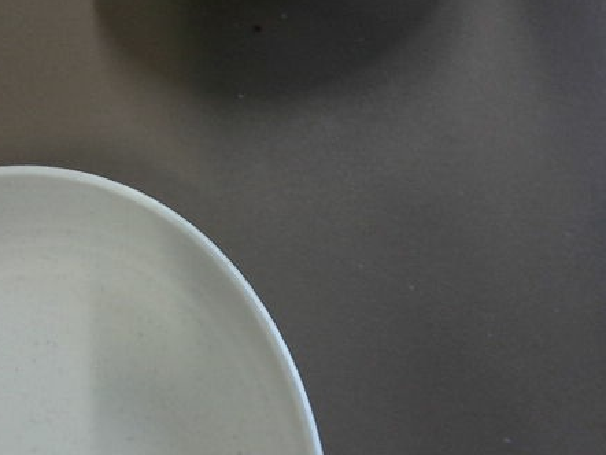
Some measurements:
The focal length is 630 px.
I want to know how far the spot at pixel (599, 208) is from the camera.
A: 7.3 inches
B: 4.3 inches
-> A: 7.3 inches
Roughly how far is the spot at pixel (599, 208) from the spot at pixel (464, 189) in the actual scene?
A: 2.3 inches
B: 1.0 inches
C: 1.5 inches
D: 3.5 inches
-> C: 1.5 inches
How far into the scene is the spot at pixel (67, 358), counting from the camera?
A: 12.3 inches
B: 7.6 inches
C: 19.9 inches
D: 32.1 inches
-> B: 7.6 inches
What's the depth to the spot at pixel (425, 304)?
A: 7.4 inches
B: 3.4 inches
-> A: 7.4 inches
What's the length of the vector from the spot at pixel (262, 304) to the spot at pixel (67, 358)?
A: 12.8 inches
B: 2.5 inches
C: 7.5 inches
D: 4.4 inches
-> B: 2.5 inches
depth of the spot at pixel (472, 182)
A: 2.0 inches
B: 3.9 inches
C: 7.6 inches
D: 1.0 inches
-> C: 7.6 inches
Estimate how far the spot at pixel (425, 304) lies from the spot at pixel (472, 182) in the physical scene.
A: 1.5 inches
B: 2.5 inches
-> A: 1.5 inches
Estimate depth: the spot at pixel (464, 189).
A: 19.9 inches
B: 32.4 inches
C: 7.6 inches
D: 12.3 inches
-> C: 7.6 inches
